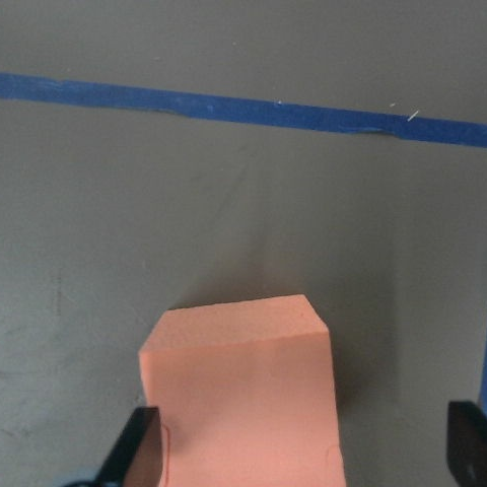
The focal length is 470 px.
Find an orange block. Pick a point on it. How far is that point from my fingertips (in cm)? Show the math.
Where the fingertips would meet: pixel (300, 414), depth ≈ 16.0 cm
Orange block: pixel (237, 375), depth ≈ 14.7 cm
Ahead = object depth - fingertip depth = 14.7 - 16.0 = -1.3 cm
Right of the fingertips ≈ -2.1 cm
Down from the fingertips ≈ -1.7 cm
Straight-line distance = sqrt(ahead^2 + right^2 + down^2) = sqrt((-1.3)^2 + (-2.1)^2 + (-1.7)^2) = 3.0 cm
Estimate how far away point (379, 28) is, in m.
0.194
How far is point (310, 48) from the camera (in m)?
0.193
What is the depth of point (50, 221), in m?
0.193
